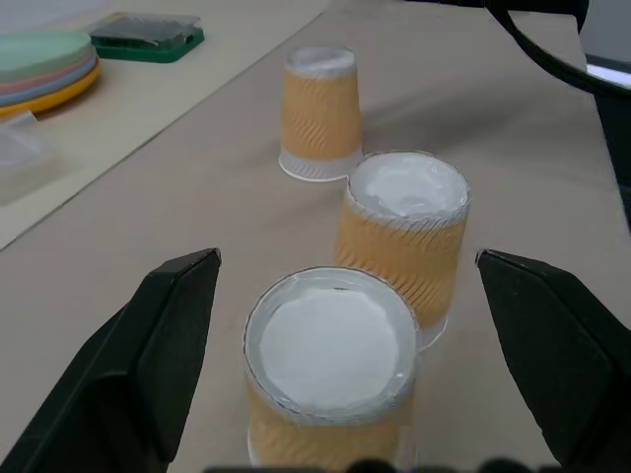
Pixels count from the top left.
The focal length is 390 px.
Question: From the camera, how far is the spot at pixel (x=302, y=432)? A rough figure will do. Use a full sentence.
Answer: The spot at pixel (x=302, y=432) is at a depth of 10 centimetres.

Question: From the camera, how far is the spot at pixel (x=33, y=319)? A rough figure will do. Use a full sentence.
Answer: The spot at pixel (x=33, y=319) is at a depth of 22 centimetres.

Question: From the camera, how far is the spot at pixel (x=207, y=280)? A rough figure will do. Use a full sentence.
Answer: The spot at pixel (x=207, y=280) is at a depth of 9 centimetres.

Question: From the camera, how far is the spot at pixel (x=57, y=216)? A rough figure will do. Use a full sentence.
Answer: The spot at pixel (x=57, y=216) is at a depth of 28 centimetres.

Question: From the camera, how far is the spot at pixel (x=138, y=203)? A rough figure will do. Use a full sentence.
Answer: The spot at pixel (x=138, y=203) is at a depth of 29 centimetres.

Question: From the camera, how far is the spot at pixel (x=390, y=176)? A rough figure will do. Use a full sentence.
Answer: The spot at pixel (x=390, y=176) is at a depth of 17 centimetres.

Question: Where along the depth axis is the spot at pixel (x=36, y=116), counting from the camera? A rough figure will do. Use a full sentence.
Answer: The camera depth at the spot at pixel (x=36, y=116) is 39 centimetres.

